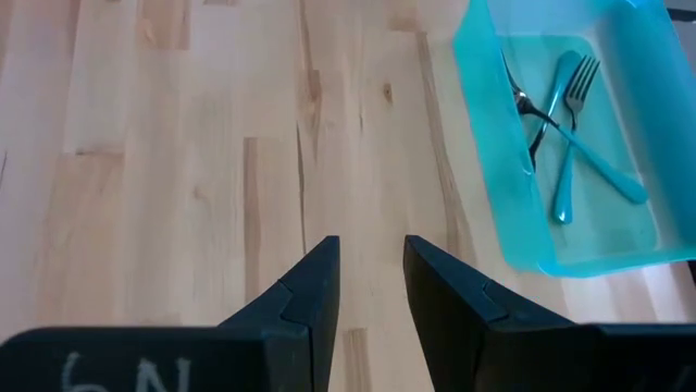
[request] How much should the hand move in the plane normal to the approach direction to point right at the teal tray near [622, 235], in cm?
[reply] 24.6 cm right and 9.4 cm down.
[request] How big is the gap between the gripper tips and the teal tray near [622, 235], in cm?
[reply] Around 32.8 cm.
